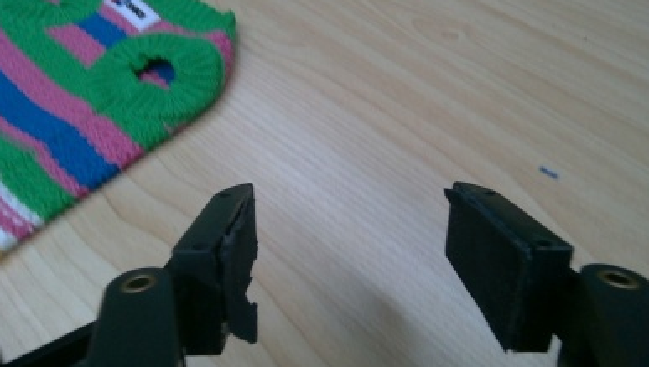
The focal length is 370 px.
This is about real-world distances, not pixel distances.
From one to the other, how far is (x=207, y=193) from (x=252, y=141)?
0.032 m

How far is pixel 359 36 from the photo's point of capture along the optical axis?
0.206 metres

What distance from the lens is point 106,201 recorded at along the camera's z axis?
6.03 inches

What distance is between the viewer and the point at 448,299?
13.5 cm

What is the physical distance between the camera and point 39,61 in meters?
0.185

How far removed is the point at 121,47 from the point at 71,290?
0.408 ft

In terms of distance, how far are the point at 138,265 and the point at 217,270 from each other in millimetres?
91

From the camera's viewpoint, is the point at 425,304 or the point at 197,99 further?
the point at 197,99

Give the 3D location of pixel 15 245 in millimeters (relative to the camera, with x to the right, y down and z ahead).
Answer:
(-123, 25, 143)

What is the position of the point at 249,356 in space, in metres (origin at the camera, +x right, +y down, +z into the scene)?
(-0.026, 0.060, 0.126)

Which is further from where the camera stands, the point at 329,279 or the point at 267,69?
the point at 267,69

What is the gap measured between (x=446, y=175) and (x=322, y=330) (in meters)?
0.084

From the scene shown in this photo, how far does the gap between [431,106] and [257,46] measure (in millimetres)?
100

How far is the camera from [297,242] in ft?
0.477

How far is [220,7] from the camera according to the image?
8.60 inches

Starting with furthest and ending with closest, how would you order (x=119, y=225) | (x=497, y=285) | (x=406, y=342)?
(x=119, y=225) > (x=406, y=342) > (x=497, y=285)

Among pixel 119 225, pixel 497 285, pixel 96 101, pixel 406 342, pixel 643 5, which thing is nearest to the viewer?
pixel 497 285

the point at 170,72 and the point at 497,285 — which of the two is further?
the point at 170,72

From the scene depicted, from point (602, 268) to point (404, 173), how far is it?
0.098 meters

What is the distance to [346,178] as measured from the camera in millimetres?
159

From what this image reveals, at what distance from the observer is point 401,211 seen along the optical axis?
15.2 cm

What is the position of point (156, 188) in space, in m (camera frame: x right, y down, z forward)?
(-0.073, 0.002, 0.157)

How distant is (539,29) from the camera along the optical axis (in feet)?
0.687
